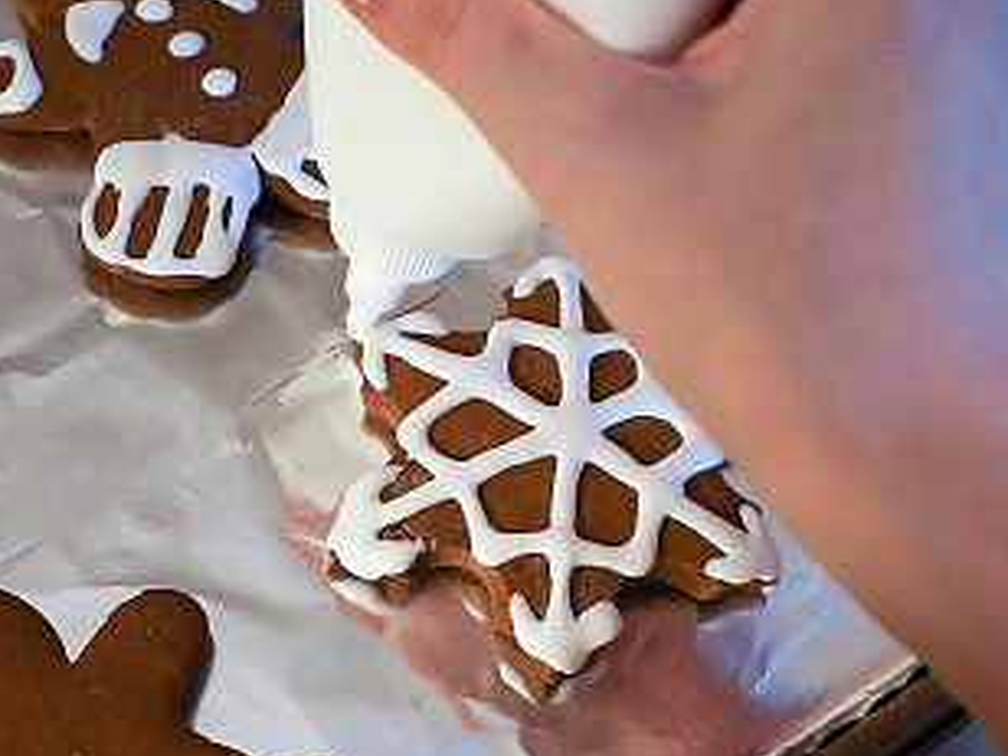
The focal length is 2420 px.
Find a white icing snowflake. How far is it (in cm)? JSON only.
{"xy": [541, 443], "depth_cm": 42.9}
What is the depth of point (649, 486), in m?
0.42
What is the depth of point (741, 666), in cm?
42.0
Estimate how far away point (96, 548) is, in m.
0.43
